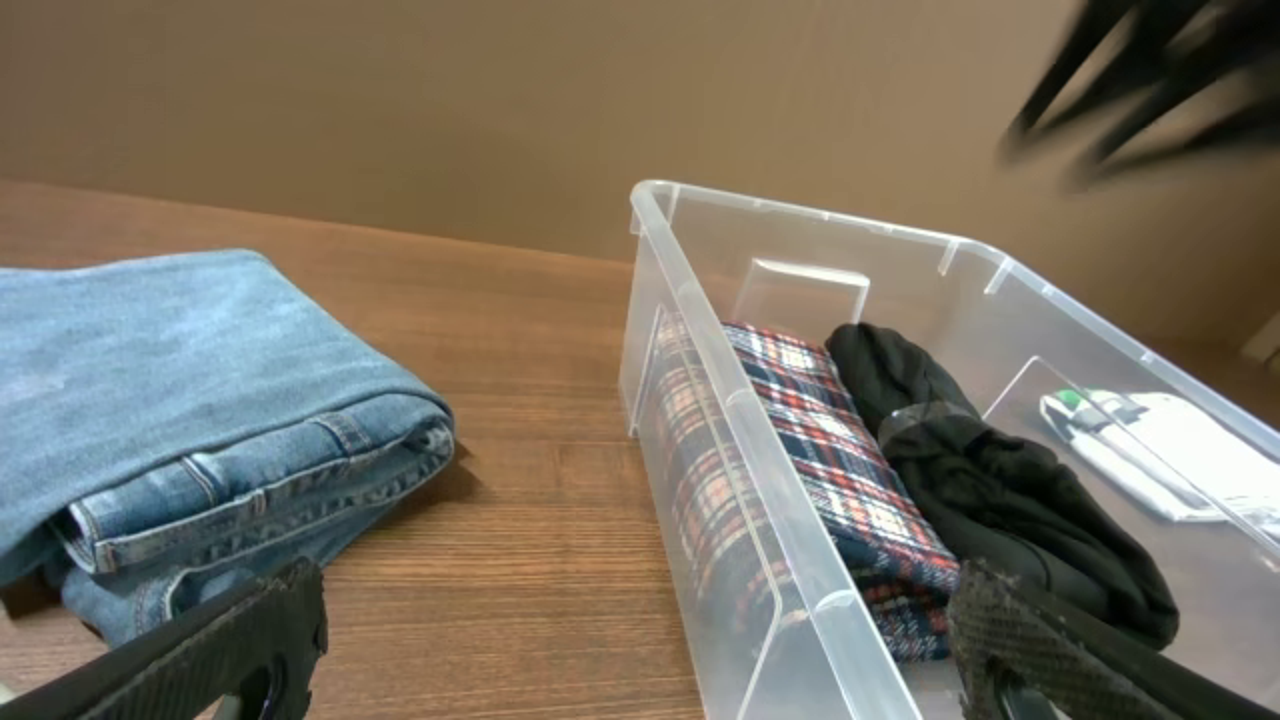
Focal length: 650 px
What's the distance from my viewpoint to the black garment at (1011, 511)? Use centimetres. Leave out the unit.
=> 30.9
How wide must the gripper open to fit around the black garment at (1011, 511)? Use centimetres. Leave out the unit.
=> 6.9
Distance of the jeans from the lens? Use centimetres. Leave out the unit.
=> 26.5
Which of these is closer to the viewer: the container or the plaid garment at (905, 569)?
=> plaid garment
